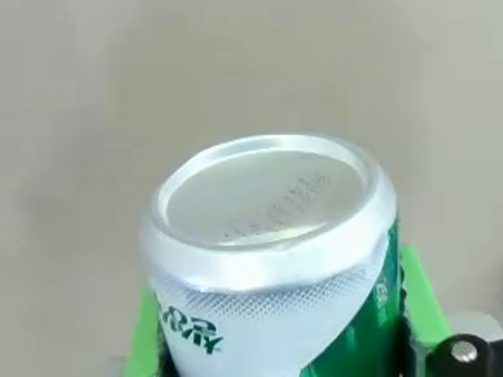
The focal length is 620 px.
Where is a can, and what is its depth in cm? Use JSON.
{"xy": [270, 236], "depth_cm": 10.6}
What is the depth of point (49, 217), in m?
0.220
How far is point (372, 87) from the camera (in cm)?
22.7
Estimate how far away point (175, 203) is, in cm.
11.9
